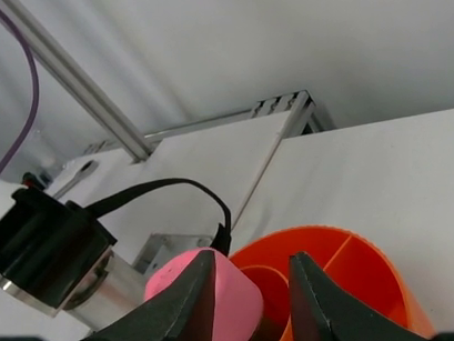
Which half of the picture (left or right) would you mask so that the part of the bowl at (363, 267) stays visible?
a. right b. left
b
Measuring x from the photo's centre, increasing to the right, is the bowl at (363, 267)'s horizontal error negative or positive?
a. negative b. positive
b
